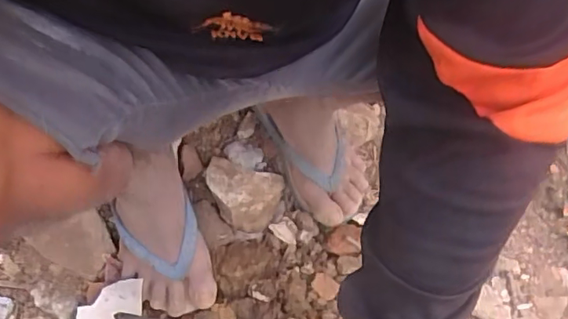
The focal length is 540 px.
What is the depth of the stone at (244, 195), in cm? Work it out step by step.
Edge pixels: (204, 172), (282, 196)
True size ≈ 11.0 cm
Size in the image = √((282 - 204)² + (196 - 172)²) = 82 px
Depth = focal length · true size / size in the image = 540 · 11.0 / 82 = 72.4 cm
